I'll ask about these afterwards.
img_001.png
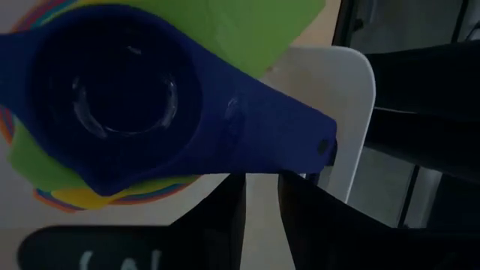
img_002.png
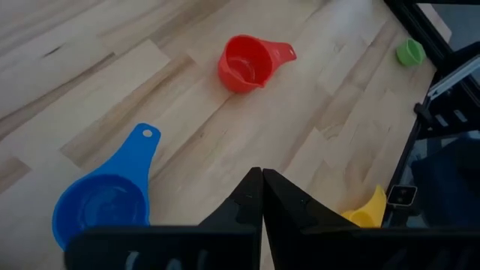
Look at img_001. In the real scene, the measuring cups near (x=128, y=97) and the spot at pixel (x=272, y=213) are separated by 16.9 cm, point to point.
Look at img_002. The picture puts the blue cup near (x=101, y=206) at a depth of 25.5 cm.
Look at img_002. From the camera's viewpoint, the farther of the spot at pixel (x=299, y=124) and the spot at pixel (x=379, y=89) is the spot at pixel (x=379, y=89).
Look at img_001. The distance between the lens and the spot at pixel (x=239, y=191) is 7.9 cm.
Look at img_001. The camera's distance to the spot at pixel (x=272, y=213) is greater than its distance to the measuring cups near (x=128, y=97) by 12.1 cm.
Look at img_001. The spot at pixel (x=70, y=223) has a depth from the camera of 15.4 cm.
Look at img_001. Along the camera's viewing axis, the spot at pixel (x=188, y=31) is 10.4 cm out.
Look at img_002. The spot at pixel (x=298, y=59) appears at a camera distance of 43.8 cm.
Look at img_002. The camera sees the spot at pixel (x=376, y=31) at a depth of 56.1 cm.
